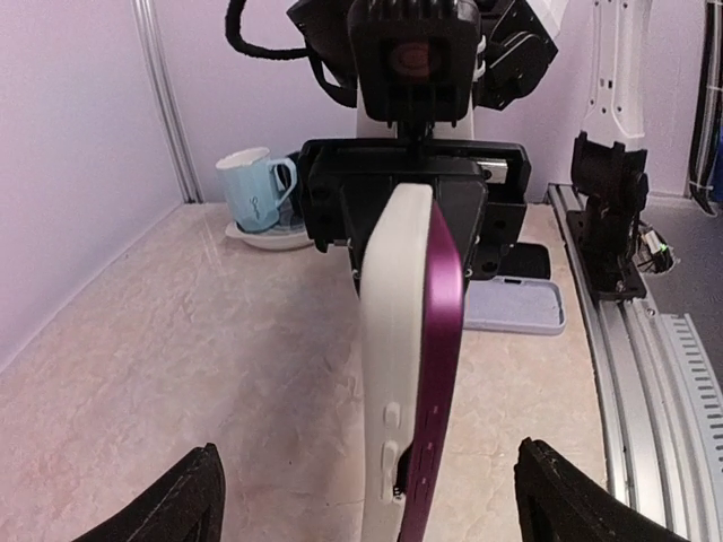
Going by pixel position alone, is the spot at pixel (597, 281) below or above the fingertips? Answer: above
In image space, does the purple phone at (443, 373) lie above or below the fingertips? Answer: above
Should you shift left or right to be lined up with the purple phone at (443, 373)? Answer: right
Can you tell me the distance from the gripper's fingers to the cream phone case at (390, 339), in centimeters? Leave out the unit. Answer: 4.2
